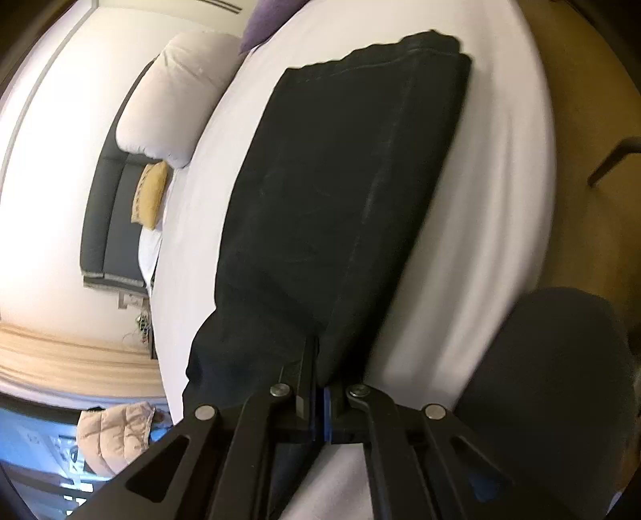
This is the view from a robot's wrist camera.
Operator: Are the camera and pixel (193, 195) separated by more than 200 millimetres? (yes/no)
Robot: Yes
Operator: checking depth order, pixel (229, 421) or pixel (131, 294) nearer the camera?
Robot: Pixel (229, 421)
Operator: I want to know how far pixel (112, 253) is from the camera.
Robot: 1449 millimetres
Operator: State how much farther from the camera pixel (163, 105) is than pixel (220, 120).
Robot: 92 millimetres
